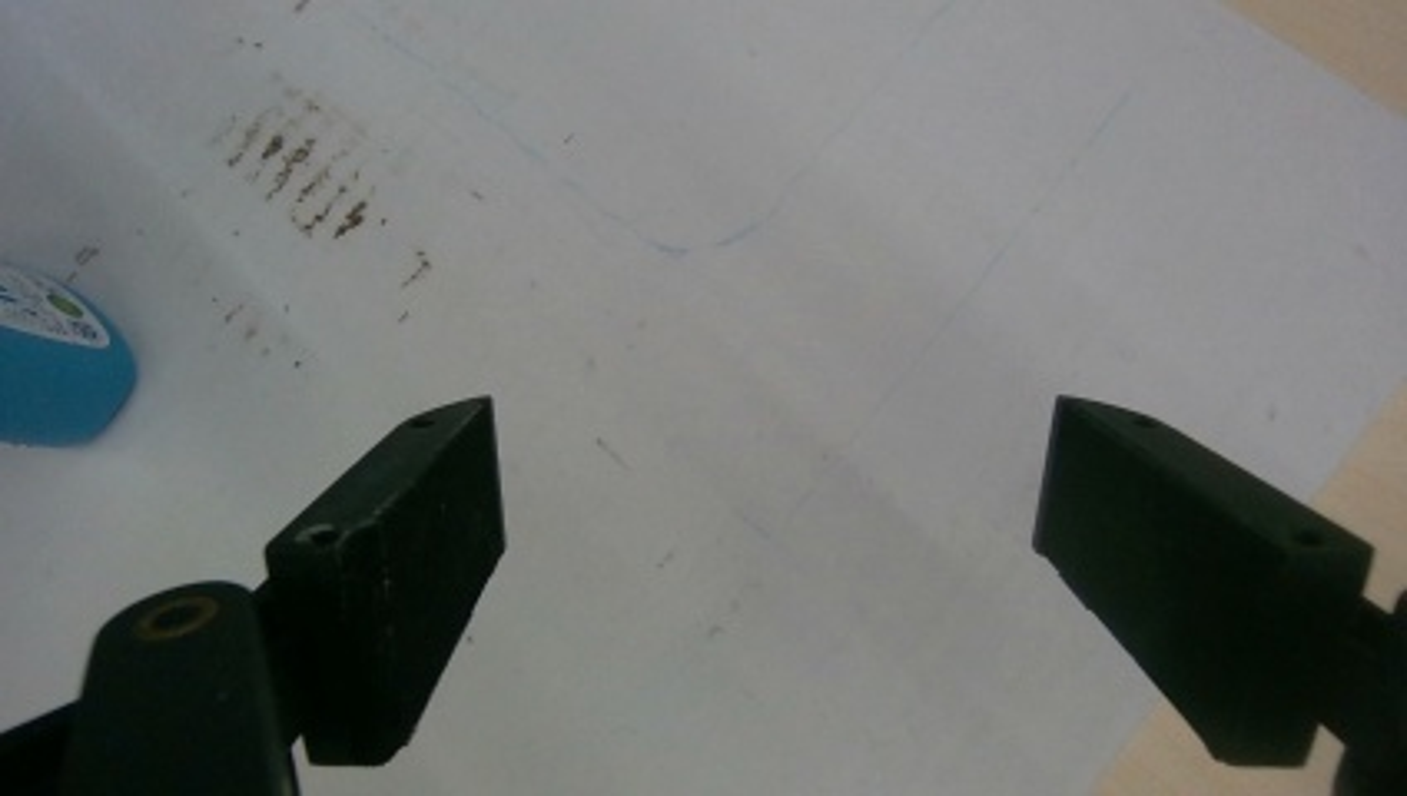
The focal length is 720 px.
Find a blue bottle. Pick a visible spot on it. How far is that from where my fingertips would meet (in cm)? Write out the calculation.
Where the fingertips would meet: at (759, 439), depth ≈ 11.2 cm
Blue bottle: at (64, 356), depth ≈ 22.9 cm
Ahead = object depth - fingertip depth = 22.9 - 11.2 = 11.7 cm
Right of the fingertips ≈ -21.3 cm
Down from the fingertips ≈ -2.0 cm
Total distance = sqrt(ahead^2 + right^2 + down^2) = sqrt(11.7^2 + (-21.3)^2 + (-2.0)^2) = 24.4 cm
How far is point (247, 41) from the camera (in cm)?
27.9
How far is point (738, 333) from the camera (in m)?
0.25
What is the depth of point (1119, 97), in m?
0.25
